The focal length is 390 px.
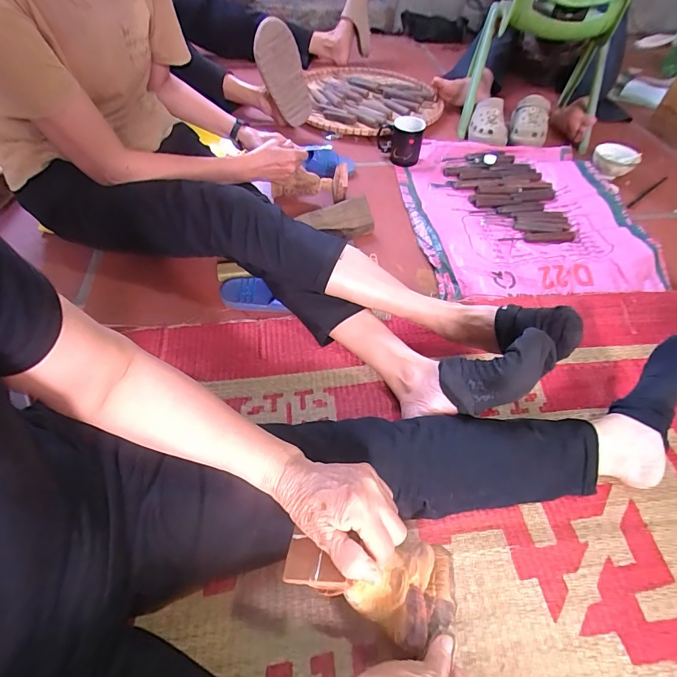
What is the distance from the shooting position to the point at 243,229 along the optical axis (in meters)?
0.571

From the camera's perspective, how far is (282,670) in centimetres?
40.3

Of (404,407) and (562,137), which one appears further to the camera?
(562,137)

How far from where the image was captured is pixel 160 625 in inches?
16.63

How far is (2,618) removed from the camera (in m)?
0.228

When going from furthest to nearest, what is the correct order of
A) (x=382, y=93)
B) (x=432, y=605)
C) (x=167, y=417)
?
1. (x=382, y=93)
2. (x=432, y=605)
3. (x=167, y=417)

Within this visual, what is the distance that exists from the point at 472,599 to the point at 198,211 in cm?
62.7

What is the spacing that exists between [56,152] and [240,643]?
29.88 inches

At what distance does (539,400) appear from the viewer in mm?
599

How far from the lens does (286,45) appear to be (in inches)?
32.65

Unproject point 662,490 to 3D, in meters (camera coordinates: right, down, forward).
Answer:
(0.441, 0.206, 0.524)

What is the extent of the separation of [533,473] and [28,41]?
2.719ft

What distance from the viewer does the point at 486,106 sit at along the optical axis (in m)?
1.019

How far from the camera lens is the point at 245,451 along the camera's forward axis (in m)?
0.357

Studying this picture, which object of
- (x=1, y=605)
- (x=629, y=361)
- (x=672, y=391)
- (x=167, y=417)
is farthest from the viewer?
(x=629, y=361)

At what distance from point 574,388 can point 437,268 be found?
1.057ft

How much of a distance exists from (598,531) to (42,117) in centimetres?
93.4

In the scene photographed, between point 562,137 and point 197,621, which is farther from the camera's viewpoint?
point 562,137

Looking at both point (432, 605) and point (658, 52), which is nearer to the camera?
point (432, 605)

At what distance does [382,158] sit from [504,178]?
31.5 centimetres

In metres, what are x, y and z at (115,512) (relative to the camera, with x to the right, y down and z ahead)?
(-0.216, 0.168, 0.373)

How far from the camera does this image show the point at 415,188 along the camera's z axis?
0.958m

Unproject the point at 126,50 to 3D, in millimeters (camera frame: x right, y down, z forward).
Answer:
(-333, -452, 606)
